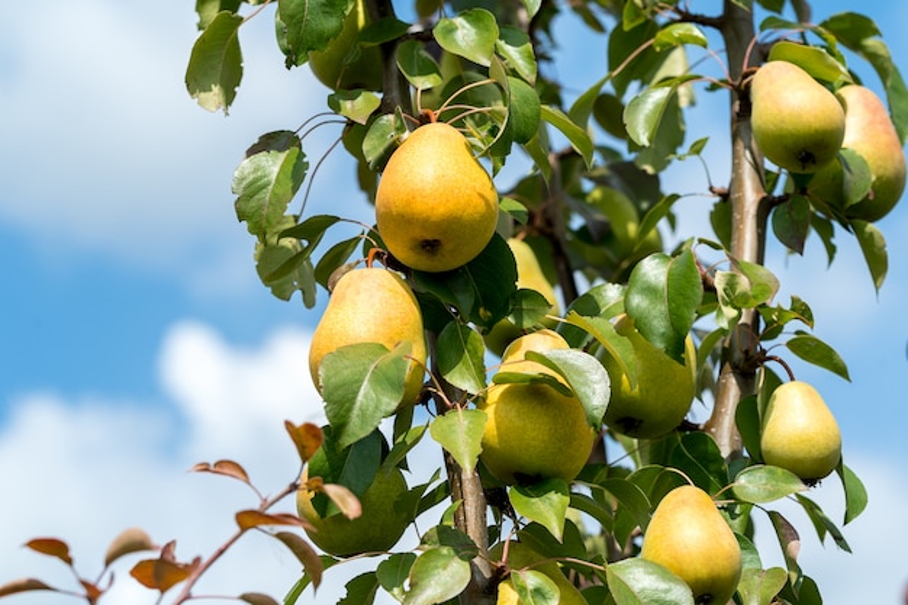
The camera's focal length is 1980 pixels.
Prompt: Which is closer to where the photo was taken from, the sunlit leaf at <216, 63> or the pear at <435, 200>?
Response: The pear

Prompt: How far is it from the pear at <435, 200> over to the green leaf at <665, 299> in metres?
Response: 0.22 m

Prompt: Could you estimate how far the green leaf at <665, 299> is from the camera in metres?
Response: 1.27 m

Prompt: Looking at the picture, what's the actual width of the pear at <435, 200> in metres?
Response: 0.07 m

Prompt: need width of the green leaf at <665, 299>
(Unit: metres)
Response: 0.05 m

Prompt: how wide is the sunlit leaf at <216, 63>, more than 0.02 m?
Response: Yes

